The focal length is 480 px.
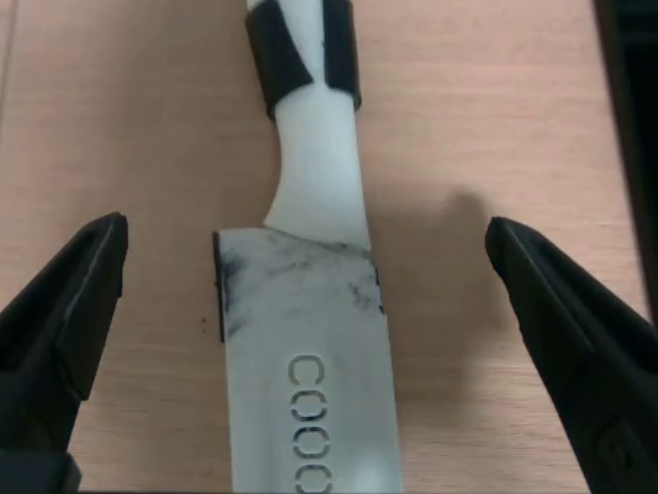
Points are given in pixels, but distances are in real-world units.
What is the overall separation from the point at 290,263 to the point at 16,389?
82 mm

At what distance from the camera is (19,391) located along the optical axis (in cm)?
7.1

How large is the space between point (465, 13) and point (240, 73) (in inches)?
3.58

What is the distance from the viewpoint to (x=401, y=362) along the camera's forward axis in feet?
0.500

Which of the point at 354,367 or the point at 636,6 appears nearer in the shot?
the point at 354,367

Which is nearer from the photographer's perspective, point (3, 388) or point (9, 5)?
point (3, 388)

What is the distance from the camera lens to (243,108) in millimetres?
171

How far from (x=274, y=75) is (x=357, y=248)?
0.064 m

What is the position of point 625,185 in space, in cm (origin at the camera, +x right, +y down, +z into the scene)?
(10.1, -2.1, 17.5)

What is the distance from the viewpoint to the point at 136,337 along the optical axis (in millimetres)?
146

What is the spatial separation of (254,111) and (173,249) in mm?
59

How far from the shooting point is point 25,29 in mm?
173

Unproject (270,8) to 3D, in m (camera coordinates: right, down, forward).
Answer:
(-0.020, -0.082, 0.160)

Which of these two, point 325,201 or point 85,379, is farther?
point 325,201

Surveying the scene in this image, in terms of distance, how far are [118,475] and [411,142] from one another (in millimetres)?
145

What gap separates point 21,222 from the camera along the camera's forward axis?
15.2 centimetres

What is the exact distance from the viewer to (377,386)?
0.138 meters

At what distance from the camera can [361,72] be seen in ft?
0.588

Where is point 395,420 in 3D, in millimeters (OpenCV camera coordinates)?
(18, 49, 139)

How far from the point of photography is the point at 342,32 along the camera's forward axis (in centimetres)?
16.3

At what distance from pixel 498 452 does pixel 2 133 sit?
19.8cm

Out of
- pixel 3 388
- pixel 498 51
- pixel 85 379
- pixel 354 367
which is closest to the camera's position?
pixel 3 388

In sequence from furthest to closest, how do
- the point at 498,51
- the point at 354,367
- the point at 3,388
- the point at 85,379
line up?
the point at 498,51 > the point at 354,367 > the point at 85,379 > the point at 3,388
